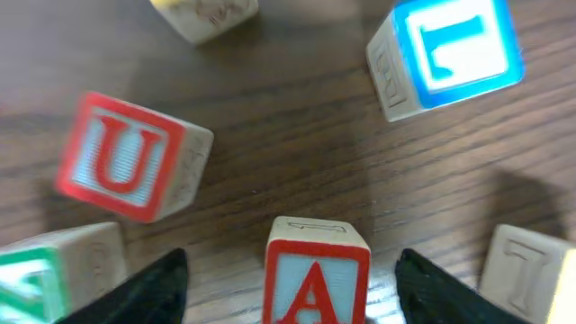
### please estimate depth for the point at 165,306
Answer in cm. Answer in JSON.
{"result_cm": 8.3}

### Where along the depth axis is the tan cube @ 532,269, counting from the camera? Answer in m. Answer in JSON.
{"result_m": 0.090}

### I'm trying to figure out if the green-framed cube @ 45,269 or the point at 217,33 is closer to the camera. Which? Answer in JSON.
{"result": "green-framed cube @ 45,269"}

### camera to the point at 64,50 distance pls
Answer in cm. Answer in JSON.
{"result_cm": 11.2}

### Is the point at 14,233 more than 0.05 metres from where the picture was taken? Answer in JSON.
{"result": true}

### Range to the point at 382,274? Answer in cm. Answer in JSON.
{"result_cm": 11.2}

